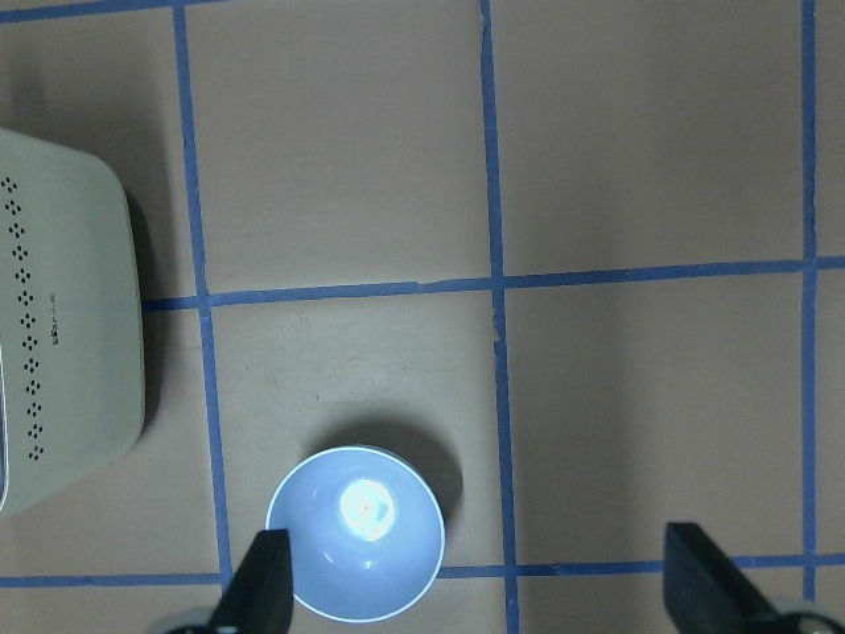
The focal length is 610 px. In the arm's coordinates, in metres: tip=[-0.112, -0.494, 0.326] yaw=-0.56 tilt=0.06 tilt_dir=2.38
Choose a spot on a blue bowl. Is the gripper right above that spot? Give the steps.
Blue bowl: at (362, 518)
Where the gripper would land: (464, 352)
Error right in the image ≈ -0.085 m
Error up in the image ≈ -0.138 m
Image right, in the arm's axes = (cos(yaw), sin(yaw)) = (cos(-0.56), sin(-0.56)) = (0.847, -0.531)
Image up, in the arm's axes = (-sin(yaw), cos(yaw)) = (0.531, 0.847)
Move = error right × image right + error up × image up = -0.085 × (0.847, -0.531) + (-0.138) × (0.531, 0.847) = (-0.145, -0.072) m
Goal = tip + move = (-0.112, -0.494) + (-0.145, -0.072) = (-0.257, -0.566) m
Length of the move = √((-0.145)² + (-0.072)²) = 0.162 m
Lined up (within 0.02 m)? 0.162 ≥ 0.02, so no
